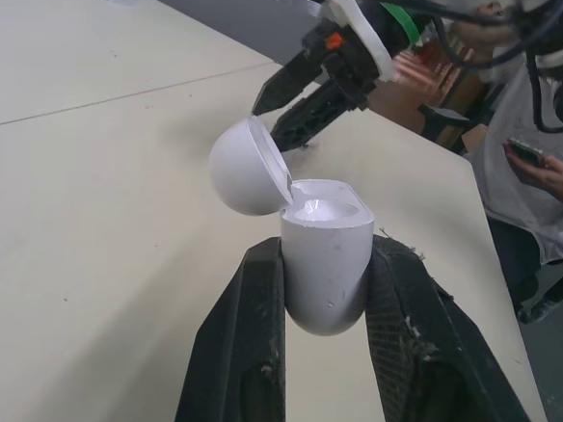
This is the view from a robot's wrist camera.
Looking at point (x=522, y=246) and point (x=351, y=318), the camera sits closer to point (x=351, y=318).
Along the depth axis, point (x=531, y=65) lies beyond point (x=10, y=289) by 4.4 inches.
The range from the camera to point (x=244, y=301) is 2.7 inches.
